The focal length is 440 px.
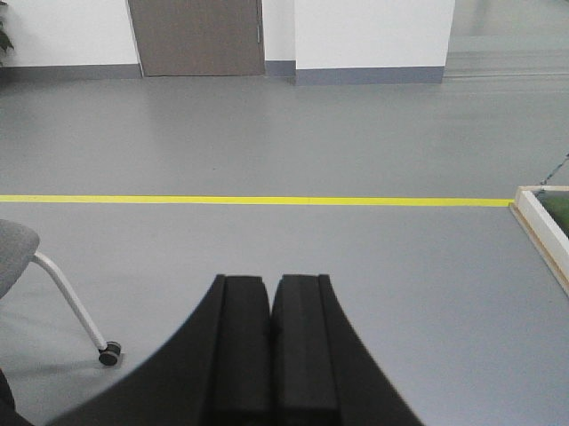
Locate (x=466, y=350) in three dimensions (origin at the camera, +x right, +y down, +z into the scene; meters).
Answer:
(0.484, 0.395, 1.119)

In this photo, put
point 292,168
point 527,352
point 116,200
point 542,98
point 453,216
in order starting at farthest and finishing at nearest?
point 542,98
point 292,168
point 116,200
point 453,216
point 527,352

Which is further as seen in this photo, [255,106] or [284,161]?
[255,106]

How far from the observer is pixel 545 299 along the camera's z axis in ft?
4.093

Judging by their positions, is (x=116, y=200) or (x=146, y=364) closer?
(x=146, y=364)

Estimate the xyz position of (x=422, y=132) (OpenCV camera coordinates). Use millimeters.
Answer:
(744, -307, 2211)

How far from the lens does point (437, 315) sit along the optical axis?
1.219 meters

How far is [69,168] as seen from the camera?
2.086 m

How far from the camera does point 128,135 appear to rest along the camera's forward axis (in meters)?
2.374

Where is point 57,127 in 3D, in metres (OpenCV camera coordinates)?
(-1.232, -0.380, 2.529)

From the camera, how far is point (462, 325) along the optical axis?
118.7 cm

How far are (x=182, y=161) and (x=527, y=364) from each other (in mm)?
1556

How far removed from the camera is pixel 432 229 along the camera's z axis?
1547 millimetres

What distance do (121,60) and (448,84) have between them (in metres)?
2.251

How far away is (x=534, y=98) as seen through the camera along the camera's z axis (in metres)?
2.505

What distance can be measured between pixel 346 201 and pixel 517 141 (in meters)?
0.964

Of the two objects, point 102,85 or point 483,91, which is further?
point 102,85

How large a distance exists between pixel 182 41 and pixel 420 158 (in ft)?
6.338

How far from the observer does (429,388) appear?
1036 millimetres

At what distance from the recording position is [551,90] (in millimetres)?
2599

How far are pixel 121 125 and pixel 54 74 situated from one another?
1220 mm

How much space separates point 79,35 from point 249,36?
1213 mm

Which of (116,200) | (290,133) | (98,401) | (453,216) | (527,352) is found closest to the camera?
(98,401)
